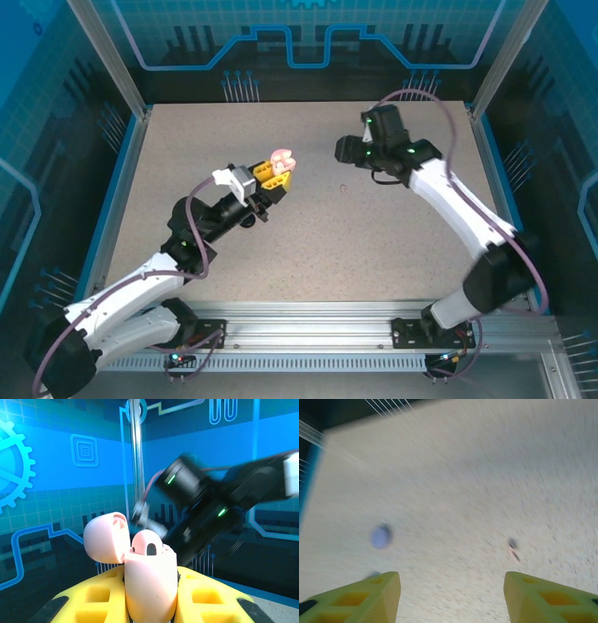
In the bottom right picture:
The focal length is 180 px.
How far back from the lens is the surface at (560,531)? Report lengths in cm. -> approx. 27.9 cm
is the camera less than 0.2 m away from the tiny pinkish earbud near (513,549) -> nope
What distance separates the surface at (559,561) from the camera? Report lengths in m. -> approx. 0.270 m
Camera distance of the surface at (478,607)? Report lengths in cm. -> approx. 30.0 cm
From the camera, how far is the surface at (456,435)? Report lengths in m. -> approx. 0.409 m
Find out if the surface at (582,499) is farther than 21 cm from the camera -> yep
